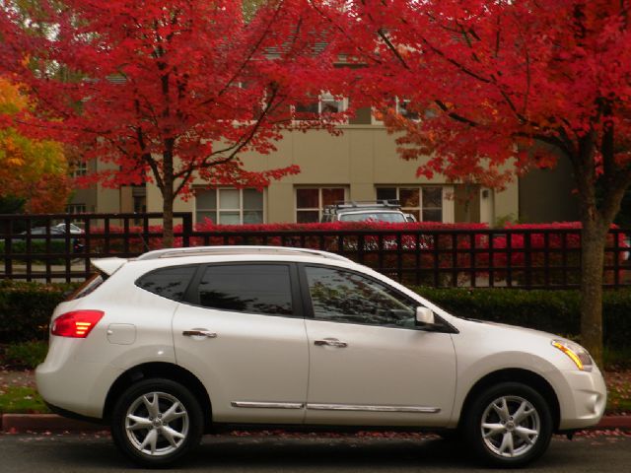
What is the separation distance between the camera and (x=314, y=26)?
12898mm

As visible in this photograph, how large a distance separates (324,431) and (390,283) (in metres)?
1.21

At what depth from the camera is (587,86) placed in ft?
33.9

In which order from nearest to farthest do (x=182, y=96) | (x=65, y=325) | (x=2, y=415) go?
(x=65, y=325) < (x=2, y=415) < (x=182, y=96)

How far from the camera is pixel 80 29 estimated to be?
42.7 ft

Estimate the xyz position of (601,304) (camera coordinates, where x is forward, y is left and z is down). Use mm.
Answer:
(12797, -3380, 809)

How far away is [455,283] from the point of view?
15.7m

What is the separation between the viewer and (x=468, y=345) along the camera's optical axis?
802cm

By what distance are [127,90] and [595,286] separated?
19.1 feet

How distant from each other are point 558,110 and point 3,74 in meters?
6.75

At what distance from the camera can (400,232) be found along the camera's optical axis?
15.7m

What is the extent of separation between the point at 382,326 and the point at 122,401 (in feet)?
6.42

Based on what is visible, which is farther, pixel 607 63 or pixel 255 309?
pixel 607 63

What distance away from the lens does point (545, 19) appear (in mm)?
10633

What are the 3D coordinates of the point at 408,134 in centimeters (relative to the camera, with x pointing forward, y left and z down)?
(1456, -125, -137)

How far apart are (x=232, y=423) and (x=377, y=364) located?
3.74 ft

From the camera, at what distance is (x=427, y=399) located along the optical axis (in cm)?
798

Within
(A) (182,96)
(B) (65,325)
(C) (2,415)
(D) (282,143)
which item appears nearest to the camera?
(B) (65,325)

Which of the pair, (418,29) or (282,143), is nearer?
(418,29)

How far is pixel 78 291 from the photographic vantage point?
27.1 feet

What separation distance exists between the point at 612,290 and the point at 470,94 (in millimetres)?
6127

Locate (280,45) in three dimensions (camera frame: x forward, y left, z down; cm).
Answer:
(1313, 42, -231)
